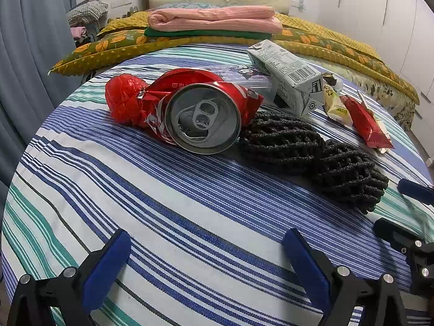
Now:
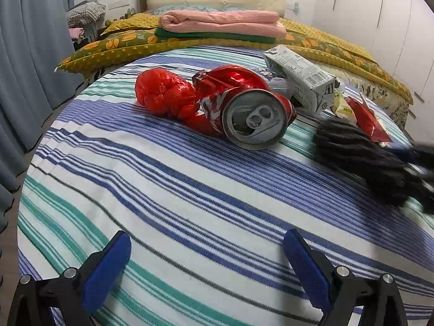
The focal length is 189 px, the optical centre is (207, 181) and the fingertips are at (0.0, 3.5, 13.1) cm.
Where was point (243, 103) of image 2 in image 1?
[188, 102]
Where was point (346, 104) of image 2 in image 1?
[341, 103]
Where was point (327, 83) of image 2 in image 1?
[314, 79]
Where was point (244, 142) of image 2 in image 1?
[196, 147]
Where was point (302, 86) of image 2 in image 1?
[285, 84]
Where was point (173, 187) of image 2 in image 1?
[124, 201]
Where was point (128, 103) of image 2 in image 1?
[102, 110]
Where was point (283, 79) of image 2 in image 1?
[264, 77]
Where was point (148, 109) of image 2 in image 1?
[113, 118]
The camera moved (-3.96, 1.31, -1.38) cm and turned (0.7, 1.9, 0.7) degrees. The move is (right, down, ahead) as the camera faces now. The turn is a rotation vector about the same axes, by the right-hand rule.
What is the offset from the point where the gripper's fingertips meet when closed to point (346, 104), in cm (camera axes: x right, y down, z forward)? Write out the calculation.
Match in image 1: (341, 103)
Lens distortion: too large to triangulate
Depth by eye ≈ 20.5 cm
Right of the camera ≈ 20.6 cm
Down from the camera ≈ -11.4 cm
Offset = (right, down, depth) - fingertips = (20.6, -11.4, 20.5) - (0.0, 3.5, 13.1) = (20.6, -14.9, 7.4) cm
Between the fingers? no
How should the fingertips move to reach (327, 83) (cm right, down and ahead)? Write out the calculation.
Match in image 1: (314, 79)
Lens distortion: too large to triangulate
Depth by eye ≈ 16.3 cm
Right of the camera ≈ 13.9 cm
Down from the camera ≈ -11.3 cm
Offset = (right, down, depth) - fingertips = (13.9, -11.3, 16.3) - (0.0, 3.5, 13.1) = (13.9, -14.8, 3.2) cm
Between the fingers? no
